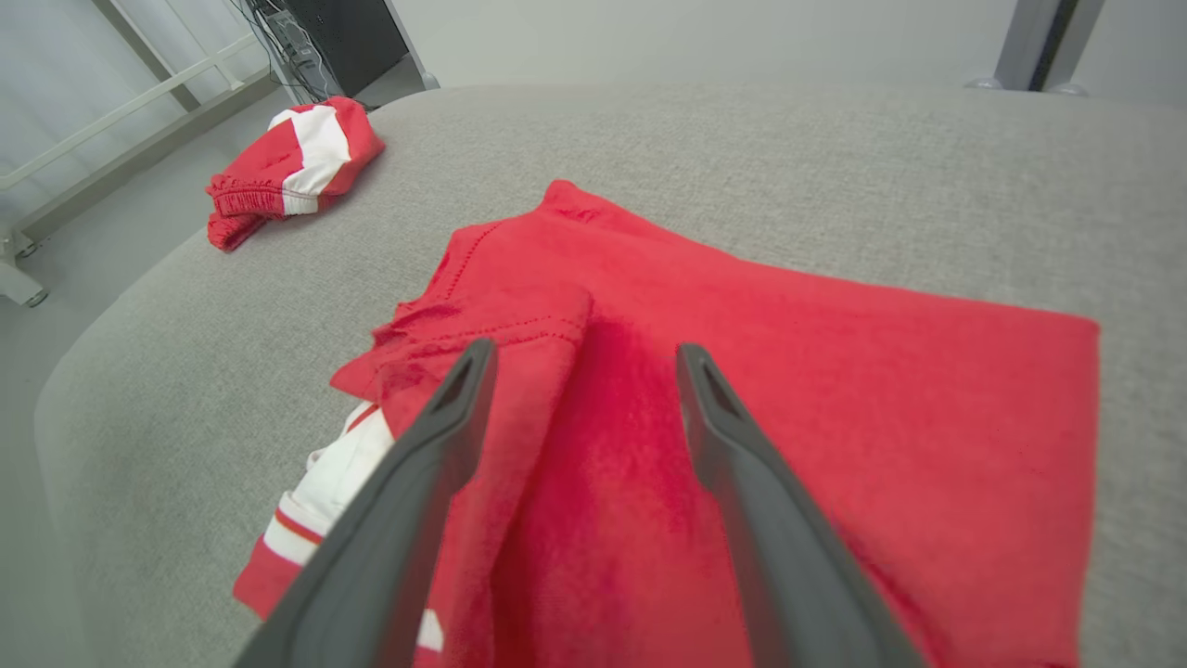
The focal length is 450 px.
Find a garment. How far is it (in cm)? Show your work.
Pixel: (331, 126)
Endpoints: (207, 236), (365, 110)
Size in the image = √((365 - 207)² + (236 - 110)²) = 202 px
Physical size ≈ 15.6 cm
Depth = focal length × physical size / size in the image = 450 × 15.6 / 202 = 34.8 cm
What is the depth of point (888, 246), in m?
0.167
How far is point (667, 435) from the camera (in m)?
0.126
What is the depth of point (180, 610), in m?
0.162
